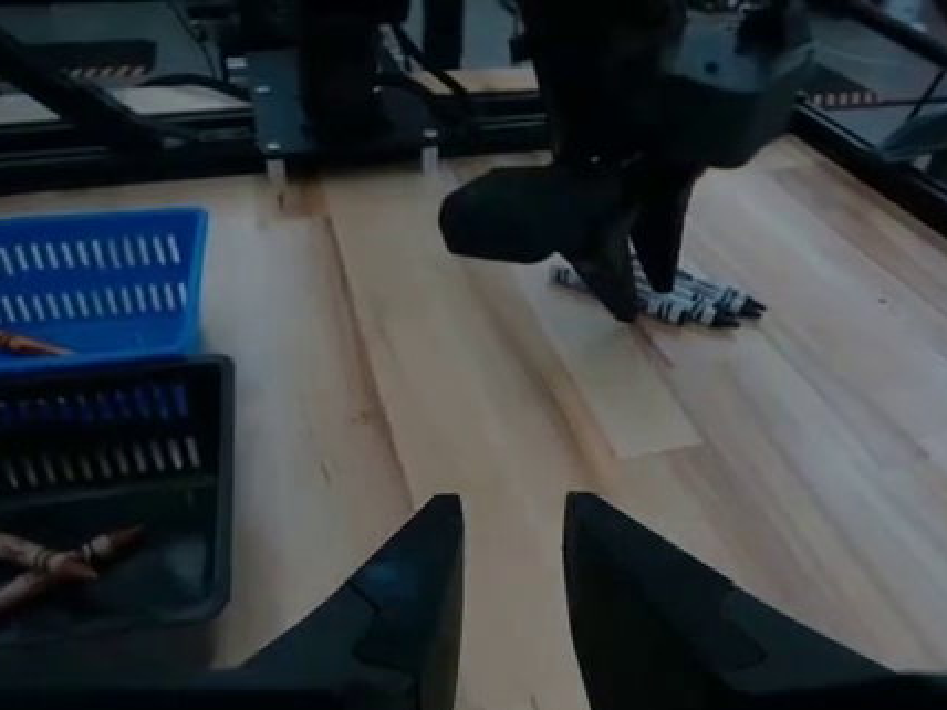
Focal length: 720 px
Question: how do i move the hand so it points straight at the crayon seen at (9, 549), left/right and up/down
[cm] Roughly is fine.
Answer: Left 16 cm, down 8 cm

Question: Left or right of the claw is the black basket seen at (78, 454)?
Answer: Left

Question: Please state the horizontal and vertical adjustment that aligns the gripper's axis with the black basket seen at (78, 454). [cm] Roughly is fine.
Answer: Left 15 cm, down 6 cm

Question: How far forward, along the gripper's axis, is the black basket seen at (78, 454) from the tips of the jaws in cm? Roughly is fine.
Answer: 15 cm

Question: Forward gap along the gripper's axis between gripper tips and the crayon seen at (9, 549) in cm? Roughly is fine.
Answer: 12 cm

